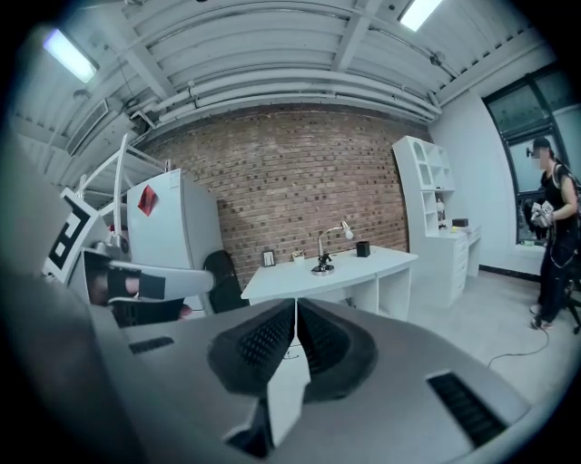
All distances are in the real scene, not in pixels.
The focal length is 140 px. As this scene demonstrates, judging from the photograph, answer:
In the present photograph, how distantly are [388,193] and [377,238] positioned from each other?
0.573 meters

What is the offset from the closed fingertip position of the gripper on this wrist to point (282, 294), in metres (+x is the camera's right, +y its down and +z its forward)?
(-0.054, 0.284, 0.590)

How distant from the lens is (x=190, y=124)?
1152mm

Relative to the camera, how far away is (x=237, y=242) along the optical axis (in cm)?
126.3

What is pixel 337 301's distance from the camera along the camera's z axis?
49.39 inches

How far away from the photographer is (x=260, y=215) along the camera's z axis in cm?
127.8

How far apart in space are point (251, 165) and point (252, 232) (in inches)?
26.33

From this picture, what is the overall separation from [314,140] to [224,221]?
1255 mm

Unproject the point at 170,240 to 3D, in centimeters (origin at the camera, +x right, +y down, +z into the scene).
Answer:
(-69.5, 5.1, 61.4)

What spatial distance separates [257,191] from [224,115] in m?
1.054

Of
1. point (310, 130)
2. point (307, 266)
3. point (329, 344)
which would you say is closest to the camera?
point (329, 344)

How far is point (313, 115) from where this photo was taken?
1.302 meters

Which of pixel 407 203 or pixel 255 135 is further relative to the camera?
pixel 407 203

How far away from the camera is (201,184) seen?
3.946ft

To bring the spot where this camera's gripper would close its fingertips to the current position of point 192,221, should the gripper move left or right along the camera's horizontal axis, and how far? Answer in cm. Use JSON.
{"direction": "left", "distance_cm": 62.1}

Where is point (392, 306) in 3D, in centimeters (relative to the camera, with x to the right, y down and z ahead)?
(90.4, 69.4, 100.8)

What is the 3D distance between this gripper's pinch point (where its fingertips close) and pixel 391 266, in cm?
92.9

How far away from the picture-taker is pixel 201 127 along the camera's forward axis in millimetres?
1171

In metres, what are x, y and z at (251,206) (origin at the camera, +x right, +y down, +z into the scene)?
(-0.404, -0.243, 1.268)

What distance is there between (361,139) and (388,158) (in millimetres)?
419

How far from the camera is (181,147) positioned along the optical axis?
1.154 metres

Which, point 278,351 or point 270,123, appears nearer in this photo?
point 278,351

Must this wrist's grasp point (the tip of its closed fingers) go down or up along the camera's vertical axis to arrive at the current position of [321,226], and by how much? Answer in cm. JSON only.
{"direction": "up", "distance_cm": 10.6}

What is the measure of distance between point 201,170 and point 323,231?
4.620ft

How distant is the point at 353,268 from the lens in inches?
34.23

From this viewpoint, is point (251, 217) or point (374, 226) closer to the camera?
point (251, 217)

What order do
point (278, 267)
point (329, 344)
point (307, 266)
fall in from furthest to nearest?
1. point (278, 267)
2. point (307, 266)
3. point (329, 344)
